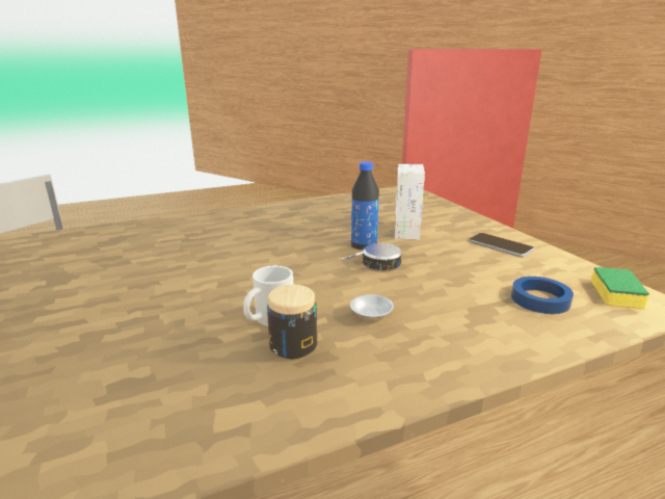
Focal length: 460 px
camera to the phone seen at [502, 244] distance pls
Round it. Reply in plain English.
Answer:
The camera is 110 centimeters from the phone seen at [502, 244].
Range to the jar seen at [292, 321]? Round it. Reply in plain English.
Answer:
Roughly 67 centimeters from the viewpoint.
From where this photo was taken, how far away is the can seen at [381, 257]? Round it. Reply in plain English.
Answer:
Roughly 97 centimeters from the viewpoint.
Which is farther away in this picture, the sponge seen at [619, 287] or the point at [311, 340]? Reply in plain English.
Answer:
The sponge seen at [619, 287] is deeper.
